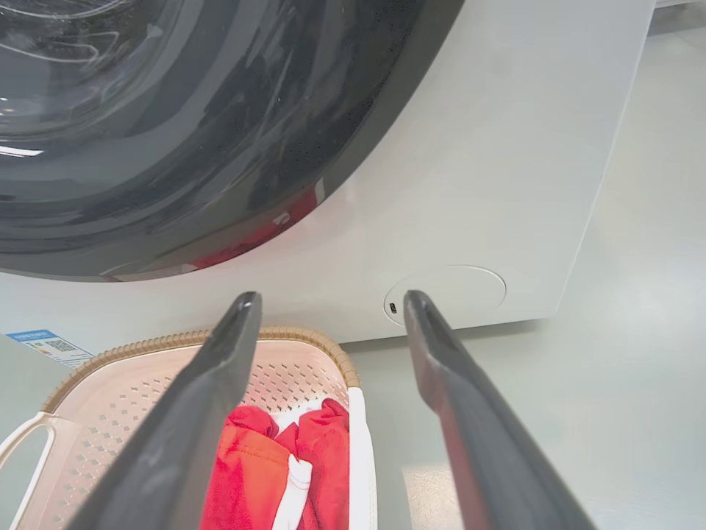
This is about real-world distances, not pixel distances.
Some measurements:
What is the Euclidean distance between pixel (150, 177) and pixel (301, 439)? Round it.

Approx. 0.22 m

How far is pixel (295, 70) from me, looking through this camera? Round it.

Approx. 0.18 m

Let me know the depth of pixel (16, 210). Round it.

Approx. 0.23 m

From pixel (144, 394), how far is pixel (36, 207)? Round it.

Approx. 0.21 m

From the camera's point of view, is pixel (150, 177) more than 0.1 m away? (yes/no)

Yes

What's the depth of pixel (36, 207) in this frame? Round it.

Approx. 0.23 m

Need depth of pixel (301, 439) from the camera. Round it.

Approx. 0.28 m

